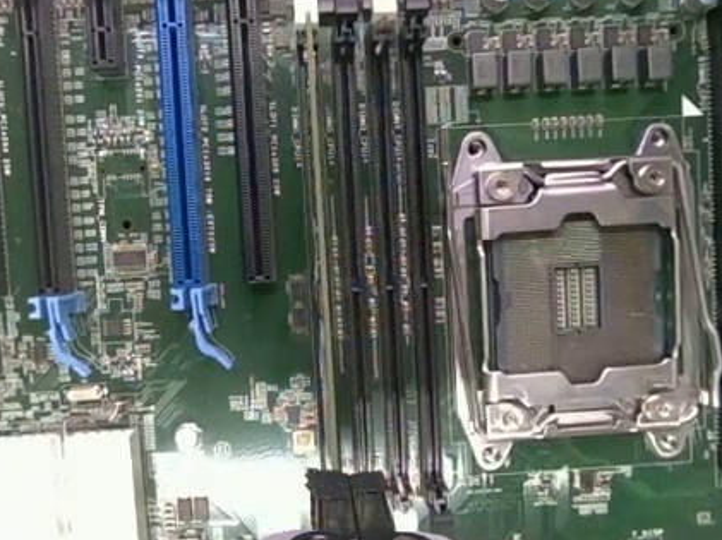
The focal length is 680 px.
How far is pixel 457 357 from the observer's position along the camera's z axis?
206 mm

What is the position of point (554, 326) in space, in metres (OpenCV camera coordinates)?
(0.058, 0.017, 0.207)

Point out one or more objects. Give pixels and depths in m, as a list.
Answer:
- slot bank [376, 249]: 0.204 m
- socket [582, 290]: 0.208 m
- ram [324, 213]: 0.203 m

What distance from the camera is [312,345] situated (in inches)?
8.02

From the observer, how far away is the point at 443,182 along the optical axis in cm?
20.5

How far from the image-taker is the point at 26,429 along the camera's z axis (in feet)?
0.656

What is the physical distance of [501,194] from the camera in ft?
0.662

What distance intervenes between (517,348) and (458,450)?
3.6 cm

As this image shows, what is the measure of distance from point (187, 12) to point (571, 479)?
0.181 m

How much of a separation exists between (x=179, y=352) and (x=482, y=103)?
11.8 cm

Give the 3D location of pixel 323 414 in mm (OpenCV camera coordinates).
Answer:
(-12, 44, 204)

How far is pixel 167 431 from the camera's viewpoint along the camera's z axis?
202mm

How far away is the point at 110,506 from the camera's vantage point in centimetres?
19.5

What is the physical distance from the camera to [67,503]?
0.633ft

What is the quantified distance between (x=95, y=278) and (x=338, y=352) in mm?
77
